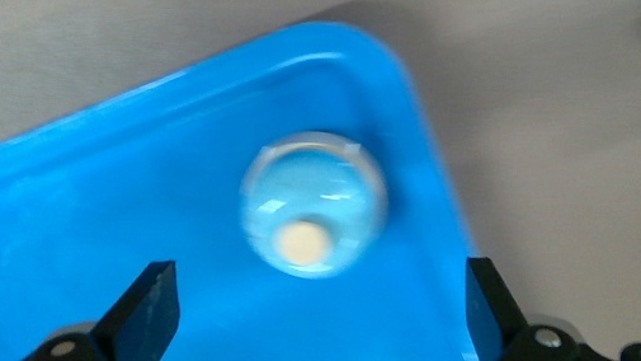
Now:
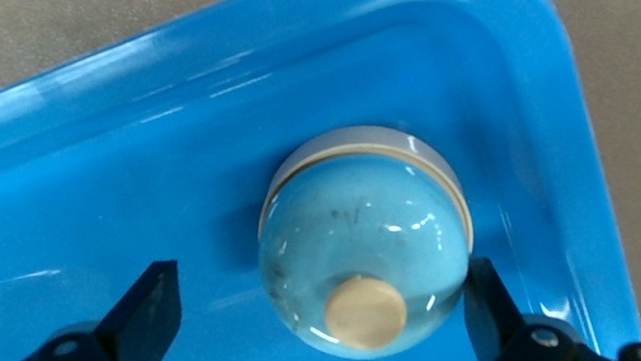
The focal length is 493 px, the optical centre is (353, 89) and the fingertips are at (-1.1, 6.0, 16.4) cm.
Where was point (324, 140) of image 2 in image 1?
[286, 139]
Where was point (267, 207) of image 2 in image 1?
[251, 184]
